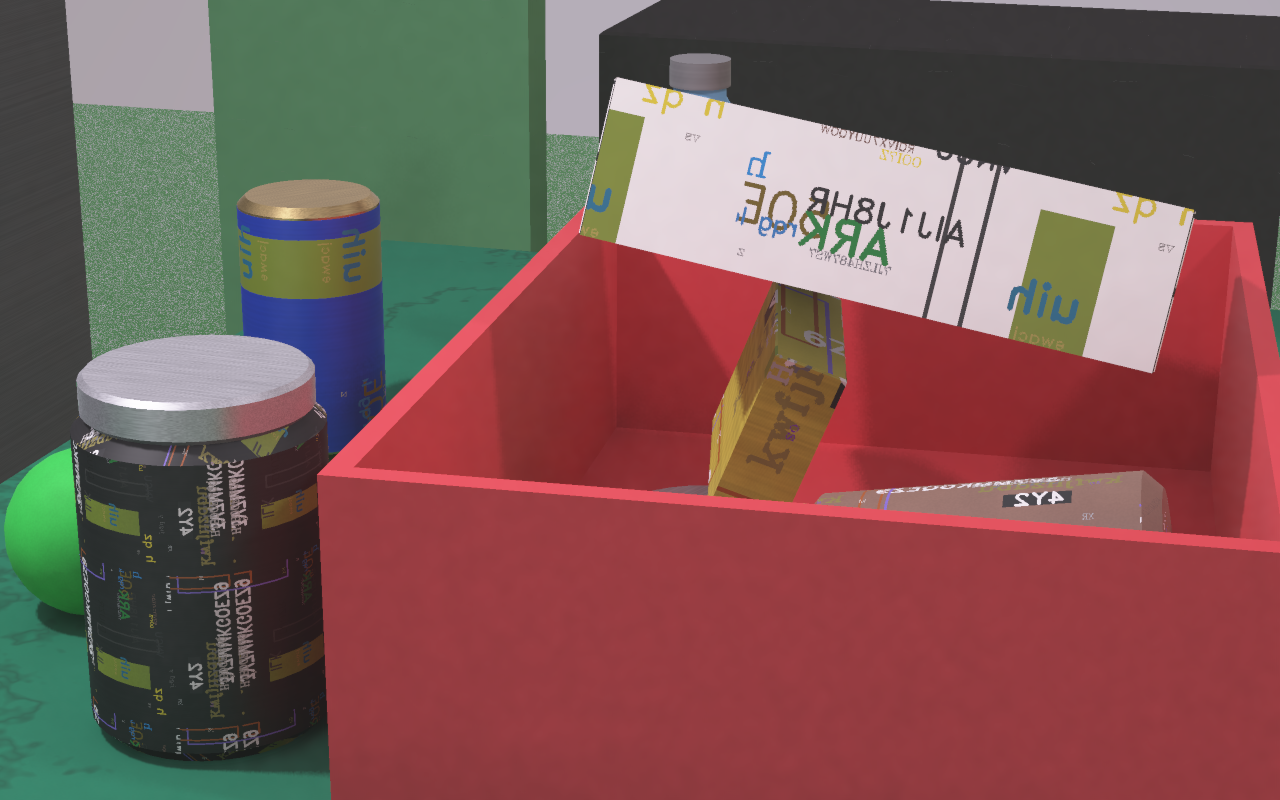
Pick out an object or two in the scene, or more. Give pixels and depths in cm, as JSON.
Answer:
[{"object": "box", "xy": [779, 397], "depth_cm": 84.4}]

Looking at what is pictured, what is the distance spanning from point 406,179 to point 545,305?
2.06 meters

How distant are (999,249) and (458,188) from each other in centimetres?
219.0

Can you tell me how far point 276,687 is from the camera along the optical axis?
2.517 ft

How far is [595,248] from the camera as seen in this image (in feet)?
3.35

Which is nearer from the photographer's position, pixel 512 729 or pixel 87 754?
pixel 512 729

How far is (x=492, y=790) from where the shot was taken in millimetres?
719

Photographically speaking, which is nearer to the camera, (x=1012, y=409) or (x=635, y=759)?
(x=635, y=759)

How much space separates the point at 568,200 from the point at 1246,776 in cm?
437.4

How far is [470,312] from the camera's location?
4.242 feet

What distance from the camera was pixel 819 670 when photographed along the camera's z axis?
68.2cm

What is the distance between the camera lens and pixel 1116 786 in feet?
2.21

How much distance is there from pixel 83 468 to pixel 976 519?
0.978 ft

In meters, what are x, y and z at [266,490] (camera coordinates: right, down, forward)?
(-0.124, 0.030, 0.744)

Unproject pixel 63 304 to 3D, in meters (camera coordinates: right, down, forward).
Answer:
(-0.388, -0.064, 1.508)

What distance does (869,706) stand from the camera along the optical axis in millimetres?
682

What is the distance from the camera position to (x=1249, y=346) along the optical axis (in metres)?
0.85

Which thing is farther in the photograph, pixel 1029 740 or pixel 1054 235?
pixel 1054 235
